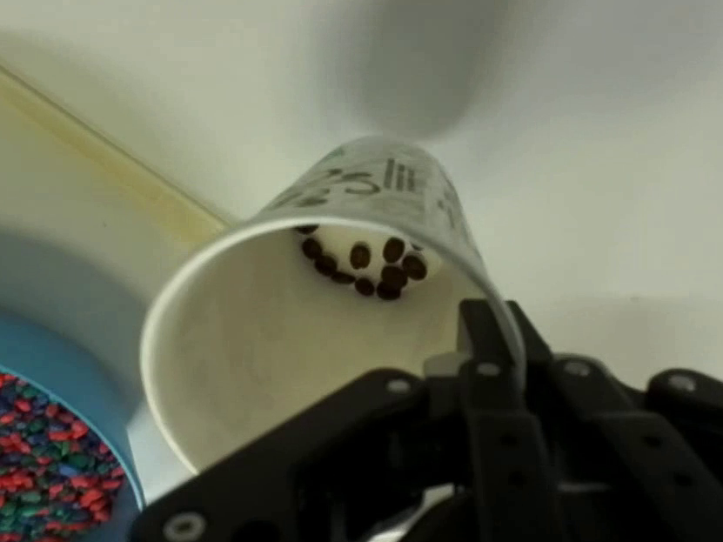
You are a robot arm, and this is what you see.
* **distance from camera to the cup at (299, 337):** 21.9 cm.
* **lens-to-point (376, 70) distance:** 24.6 cm.
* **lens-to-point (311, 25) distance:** 23.8 cm.
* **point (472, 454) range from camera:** 9.4 cm.
